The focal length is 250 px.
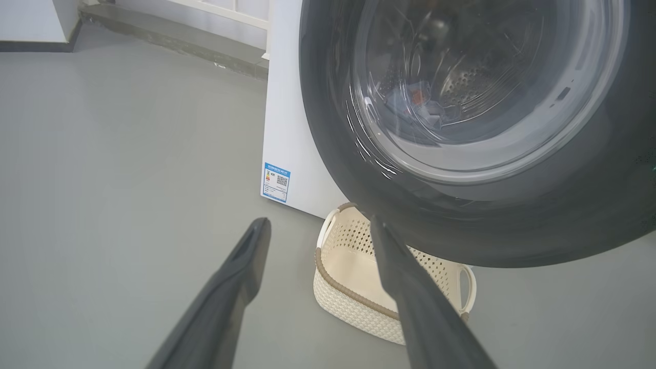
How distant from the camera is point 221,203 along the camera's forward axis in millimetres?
617

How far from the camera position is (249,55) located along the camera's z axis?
3.842ft

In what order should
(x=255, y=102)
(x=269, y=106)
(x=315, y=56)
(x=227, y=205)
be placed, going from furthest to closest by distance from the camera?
(x=255, y=102)
(x=227, y=205)
(x=269, y=106)
(x=315, y=56)

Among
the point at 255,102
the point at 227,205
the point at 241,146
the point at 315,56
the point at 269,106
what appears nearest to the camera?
the point at 315,56

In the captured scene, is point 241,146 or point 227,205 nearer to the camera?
point 227,205

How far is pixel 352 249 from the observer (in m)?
0.594

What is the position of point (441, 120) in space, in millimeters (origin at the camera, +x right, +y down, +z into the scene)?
(211, -108, 466)

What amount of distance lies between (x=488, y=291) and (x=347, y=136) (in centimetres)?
50.9

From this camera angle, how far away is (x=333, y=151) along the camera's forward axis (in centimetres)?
44.5

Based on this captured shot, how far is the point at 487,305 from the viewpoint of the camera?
0.556 m

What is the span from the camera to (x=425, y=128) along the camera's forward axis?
1.535 ft

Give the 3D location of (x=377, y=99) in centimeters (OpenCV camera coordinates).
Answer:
(8.8, -14.1, 44.5)

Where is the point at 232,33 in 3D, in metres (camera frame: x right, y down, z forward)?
(-0.478, -0.724, 1.234)

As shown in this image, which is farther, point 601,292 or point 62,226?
point 601,292

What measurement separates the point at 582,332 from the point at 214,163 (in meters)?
1.023

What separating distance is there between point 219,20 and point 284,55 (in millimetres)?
1058

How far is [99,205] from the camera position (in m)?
0.533

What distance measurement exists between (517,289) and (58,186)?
1.118 metres

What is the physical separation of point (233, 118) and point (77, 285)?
26.04 inches

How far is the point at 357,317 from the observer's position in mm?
419

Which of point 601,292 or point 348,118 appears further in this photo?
point 601,292

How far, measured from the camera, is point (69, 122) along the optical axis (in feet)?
2.301

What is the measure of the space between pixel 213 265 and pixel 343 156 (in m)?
0.335
